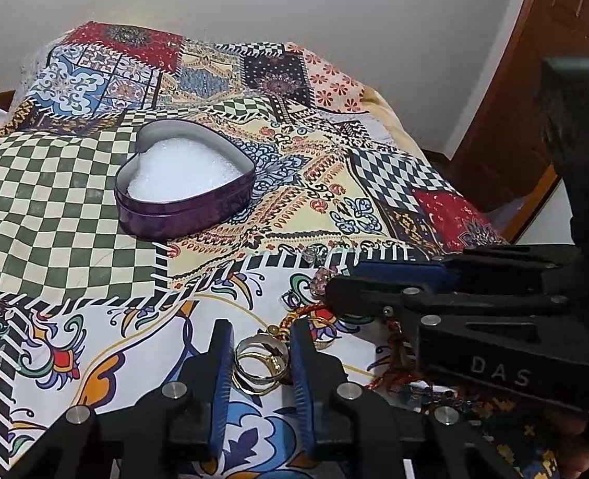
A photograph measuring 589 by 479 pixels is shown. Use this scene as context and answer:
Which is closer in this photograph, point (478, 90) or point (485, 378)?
point (485, 378)

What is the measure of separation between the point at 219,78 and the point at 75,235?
1.702 ft

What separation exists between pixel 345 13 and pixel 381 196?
140.5 centimetres

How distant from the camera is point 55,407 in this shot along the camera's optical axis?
0.316ft

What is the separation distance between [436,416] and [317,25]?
157.4 cm

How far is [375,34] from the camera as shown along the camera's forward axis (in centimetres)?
134.9

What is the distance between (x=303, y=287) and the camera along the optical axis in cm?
16.6

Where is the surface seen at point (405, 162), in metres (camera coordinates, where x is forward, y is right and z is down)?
(0.369, 0.137, -0.094)

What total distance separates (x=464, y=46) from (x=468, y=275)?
6.705ft

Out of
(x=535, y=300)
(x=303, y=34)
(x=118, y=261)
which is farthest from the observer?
(x=303, y=34)

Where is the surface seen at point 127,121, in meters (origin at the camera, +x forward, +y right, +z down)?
(0.339, -0.202, -0.148)

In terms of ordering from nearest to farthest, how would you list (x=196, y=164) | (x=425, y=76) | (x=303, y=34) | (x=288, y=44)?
1. (x=196, y=164)
2. (x=288, y=44)
3. (x=303, y=34)
4. (x=425, y=76)

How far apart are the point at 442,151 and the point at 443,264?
7.613 ft

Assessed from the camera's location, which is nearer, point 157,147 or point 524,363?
point 524,363

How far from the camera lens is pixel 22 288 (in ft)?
0.44

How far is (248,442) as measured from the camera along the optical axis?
0.09m

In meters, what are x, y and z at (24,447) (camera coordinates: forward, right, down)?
(0.073, -0.107, 0.084)

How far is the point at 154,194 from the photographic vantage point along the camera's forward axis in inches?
7.78

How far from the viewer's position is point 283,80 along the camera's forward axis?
2.090ft

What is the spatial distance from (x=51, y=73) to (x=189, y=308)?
0.45 meters

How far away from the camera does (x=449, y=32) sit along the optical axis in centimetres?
141.0

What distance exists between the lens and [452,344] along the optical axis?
0.08m
